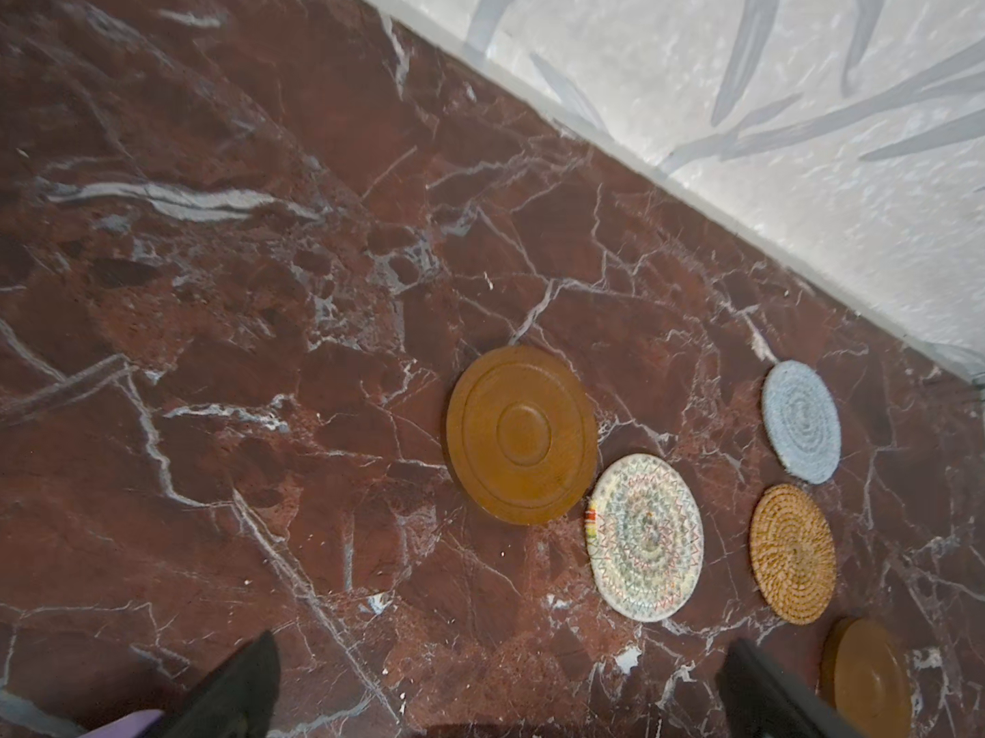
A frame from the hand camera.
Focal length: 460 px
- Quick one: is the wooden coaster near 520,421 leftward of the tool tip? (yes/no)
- No.
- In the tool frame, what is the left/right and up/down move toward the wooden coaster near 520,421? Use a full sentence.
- The in-plane displacement from the gripper axis to the wooden coaster near 520,421 amounts to 18 millimetres to the right and 56 millimetres down.
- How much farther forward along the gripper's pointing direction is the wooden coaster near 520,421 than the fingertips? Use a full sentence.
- Only counting the approach direction, the wooden coaster near 520,421 is forward of the fingertip plane by 203 millimetres.
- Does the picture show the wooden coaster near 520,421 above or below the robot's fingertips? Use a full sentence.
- In the picture, the wooden coaster near 520,421 is above the robot's fingertips.
